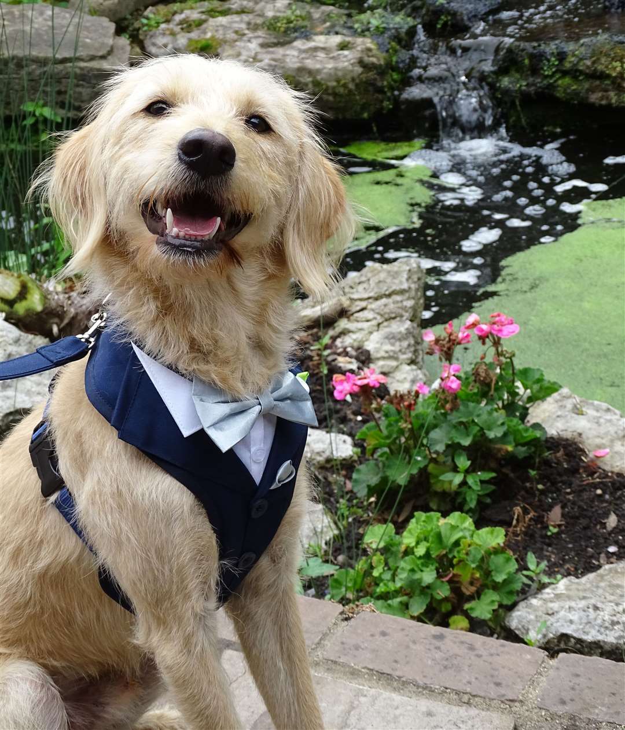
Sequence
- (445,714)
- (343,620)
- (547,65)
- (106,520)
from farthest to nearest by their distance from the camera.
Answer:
1. (547,65)
2. (343,620)
3. (445,714)
4. (106,520)

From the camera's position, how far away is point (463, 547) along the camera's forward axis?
296 centimetres

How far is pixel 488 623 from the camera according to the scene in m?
2.95

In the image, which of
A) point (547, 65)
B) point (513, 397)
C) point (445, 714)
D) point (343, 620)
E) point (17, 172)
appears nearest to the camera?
point (445, 714)

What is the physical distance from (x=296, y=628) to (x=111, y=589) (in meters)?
0.50

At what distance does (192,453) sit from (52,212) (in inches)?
36.0

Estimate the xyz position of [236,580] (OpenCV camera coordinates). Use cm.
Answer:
(-19, 55, 199)

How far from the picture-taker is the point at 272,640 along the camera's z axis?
2082 mm

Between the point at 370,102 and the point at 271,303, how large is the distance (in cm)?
704

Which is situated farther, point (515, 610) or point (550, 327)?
point (550, 327)

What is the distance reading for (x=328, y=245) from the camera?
2.36 metres

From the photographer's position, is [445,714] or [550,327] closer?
[445,714]

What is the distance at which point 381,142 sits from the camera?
8.48m

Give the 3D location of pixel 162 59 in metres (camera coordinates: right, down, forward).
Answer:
(-0.42, -0.86, 2.20)

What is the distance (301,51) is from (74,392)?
7.42 m

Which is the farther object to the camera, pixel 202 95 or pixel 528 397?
pixel 528 397

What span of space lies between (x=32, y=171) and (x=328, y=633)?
3450 millimetres

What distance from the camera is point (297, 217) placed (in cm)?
219

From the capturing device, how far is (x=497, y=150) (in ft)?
26.3

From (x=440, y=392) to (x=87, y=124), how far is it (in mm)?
1935

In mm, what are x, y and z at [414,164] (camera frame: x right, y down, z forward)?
(1023, -2005, 7848)

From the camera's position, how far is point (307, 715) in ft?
6.86

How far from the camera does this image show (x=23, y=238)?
4730 millimetres
